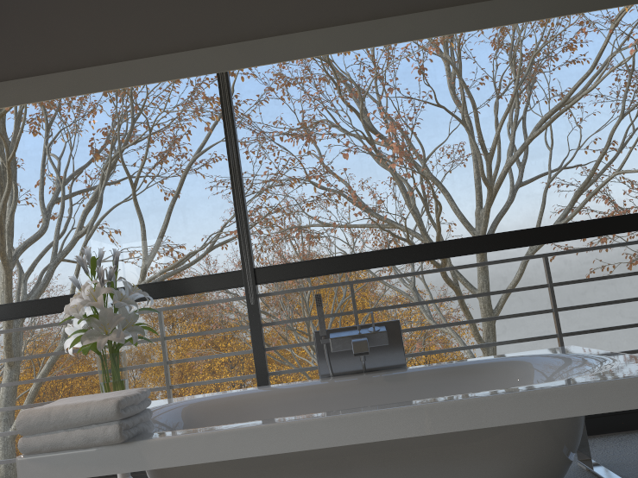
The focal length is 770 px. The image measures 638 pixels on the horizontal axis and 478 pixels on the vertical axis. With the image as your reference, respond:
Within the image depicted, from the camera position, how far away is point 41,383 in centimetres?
1603

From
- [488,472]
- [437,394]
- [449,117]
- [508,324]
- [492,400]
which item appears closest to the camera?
[492,400]

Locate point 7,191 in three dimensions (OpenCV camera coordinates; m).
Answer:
(-6.11, -0.92, 14.72)

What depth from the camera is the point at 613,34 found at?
6369 millimetres

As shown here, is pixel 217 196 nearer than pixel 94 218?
Yes

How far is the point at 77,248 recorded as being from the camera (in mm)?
6294

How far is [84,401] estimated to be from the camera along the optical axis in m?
2.19

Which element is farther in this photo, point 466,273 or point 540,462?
point 466,273

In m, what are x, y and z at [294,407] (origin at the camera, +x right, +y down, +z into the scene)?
(-0.10, 0.71, 3.27)

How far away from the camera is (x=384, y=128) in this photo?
20.0 ft

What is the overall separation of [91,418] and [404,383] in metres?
1.50

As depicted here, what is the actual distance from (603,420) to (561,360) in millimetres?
1174

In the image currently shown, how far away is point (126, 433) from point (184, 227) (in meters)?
3.98

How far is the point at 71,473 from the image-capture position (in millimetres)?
2168

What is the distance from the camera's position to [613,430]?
13.0ft

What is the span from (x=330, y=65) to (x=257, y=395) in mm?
14312

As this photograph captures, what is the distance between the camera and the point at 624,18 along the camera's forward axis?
252 inches

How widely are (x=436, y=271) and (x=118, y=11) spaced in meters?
4.02

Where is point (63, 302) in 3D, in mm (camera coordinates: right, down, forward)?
(-1403, 348, 4151)

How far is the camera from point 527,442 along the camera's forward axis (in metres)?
2.37

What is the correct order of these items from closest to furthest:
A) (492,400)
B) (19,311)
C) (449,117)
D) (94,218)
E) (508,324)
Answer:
(492,400)
(19,311)
(508,324)
(449,117)
(94,218)

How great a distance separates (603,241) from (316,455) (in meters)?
15.0

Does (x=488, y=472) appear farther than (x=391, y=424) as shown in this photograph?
Yes
